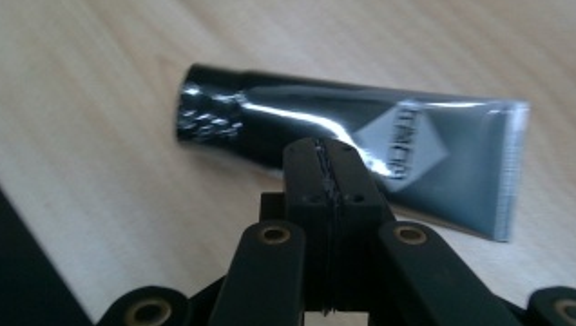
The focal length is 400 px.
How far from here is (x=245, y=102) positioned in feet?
0.498

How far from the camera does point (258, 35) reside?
0.193 metres

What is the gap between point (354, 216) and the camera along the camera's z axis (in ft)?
0.257

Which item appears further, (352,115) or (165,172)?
(165,172)

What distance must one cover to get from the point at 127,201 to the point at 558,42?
0.215m

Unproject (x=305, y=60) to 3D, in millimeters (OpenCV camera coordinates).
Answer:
(8, -50, 189)

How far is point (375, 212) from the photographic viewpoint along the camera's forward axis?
0.078 meters

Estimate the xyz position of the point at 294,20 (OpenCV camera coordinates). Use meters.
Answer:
(0.003, -0.071, 0.193)

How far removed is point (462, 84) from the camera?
7.17 inches

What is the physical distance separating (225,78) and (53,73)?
0.107 metres

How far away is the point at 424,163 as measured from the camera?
0.521ft

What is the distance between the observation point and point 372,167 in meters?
0.156

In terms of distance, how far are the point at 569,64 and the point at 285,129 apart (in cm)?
13.7

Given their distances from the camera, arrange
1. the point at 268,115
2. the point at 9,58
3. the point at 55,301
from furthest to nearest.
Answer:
the point at 9,58 > the point at 55,301 > the point at 268,115

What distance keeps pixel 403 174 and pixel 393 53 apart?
0.210ft

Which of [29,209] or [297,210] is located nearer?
[297,210]

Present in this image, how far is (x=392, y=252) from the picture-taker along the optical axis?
68 millimetres

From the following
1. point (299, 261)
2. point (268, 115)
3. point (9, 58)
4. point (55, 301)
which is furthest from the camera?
point (9, 58)

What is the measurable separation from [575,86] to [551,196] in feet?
0.172

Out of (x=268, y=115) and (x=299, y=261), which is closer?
(x=299, y=261)

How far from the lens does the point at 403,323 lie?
64mm

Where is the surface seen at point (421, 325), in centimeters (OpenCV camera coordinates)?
(1.8, 2.2, 5.5)

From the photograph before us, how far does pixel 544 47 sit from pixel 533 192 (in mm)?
68
